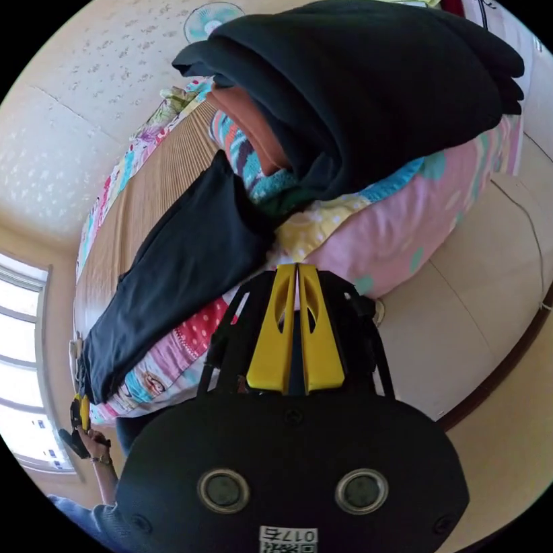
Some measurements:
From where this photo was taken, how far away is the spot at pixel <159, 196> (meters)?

0.533 m

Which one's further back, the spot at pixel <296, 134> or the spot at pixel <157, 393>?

the spot at pixel <157, 393>

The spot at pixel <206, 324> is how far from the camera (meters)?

0.299 m

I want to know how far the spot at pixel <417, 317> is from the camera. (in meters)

0.720 m

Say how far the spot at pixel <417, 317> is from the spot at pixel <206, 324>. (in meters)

0.885 m

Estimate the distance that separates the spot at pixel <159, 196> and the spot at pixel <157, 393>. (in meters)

0.580 m

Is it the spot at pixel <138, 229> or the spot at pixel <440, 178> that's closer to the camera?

the spot at pixel <440, 178>

